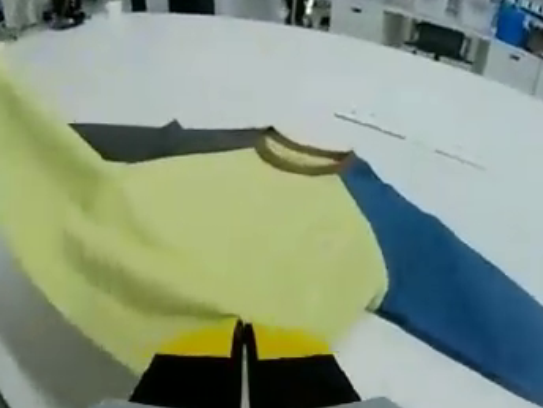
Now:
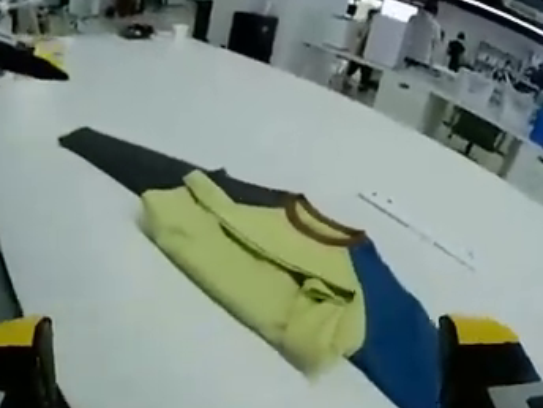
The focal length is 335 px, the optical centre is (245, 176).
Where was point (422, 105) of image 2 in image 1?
[379, 25]
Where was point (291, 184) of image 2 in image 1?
[256, 121]
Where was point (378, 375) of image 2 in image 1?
[416, 324]
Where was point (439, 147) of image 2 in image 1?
[410, 56]
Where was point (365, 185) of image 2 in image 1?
[341, 106]
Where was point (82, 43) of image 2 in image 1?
[20, 42]
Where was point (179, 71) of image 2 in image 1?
[117, 45]
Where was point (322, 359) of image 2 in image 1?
[344, 320]
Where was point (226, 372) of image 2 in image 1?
hidden
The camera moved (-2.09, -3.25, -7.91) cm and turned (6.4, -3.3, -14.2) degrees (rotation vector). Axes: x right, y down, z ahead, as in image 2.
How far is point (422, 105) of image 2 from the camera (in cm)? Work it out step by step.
Same point in image 1: (379, 25)
Lens distortion: too large to triangulate
Estimated depth ≈ 217.1 cm
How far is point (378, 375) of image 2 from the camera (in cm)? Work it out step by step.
Same point in image 1: (416, 324)
Lens distortion: too large to triangulate
Estimated depth ≈ 29.3 cm
